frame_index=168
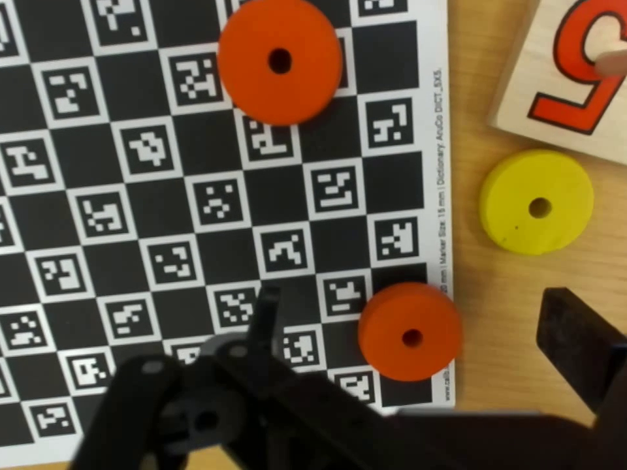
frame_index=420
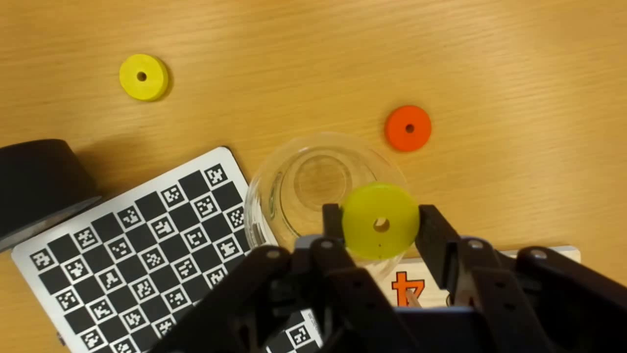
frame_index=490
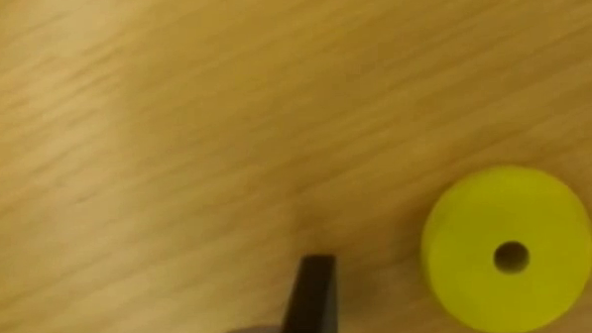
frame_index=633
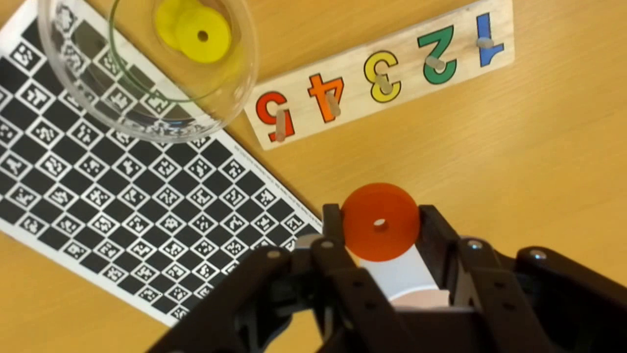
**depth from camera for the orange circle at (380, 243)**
About 16.9 centimetres.

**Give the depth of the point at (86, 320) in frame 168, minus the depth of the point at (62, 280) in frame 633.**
-18.6 centimetres.

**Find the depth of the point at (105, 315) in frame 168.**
About 17.7 centimetres.

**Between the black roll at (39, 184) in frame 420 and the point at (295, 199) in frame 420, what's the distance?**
About 17.2 centimetres.

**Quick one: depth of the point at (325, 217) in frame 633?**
About 15.3 centimetres.

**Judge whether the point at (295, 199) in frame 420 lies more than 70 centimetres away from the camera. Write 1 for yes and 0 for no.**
0

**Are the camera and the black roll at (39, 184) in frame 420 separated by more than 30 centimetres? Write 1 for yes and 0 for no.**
0

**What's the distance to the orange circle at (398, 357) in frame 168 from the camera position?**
About 17.1 centimetres.

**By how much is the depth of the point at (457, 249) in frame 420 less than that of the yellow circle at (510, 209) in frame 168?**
3.5 centimetres.

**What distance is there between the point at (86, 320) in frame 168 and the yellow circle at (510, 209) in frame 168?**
About 15.6 centimetres.

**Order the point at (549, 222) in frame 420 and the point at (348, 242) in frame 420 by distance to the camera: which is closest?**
The point at (348, 242) in frame 420.

